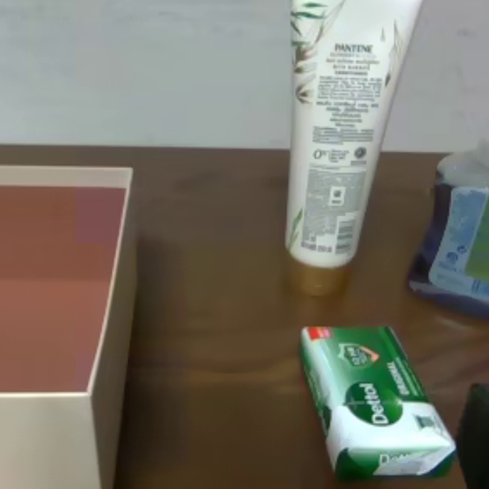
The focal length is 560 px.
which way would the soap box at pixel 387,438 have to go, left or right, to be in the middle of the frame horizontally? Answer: Left
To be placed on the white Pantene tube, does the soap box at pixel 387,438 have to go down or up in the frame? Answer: Up
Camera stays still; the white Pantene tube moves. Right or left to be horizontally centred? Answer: Left
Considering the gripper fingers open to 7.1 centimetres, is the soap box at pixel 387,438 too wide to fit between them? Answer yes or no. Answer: No
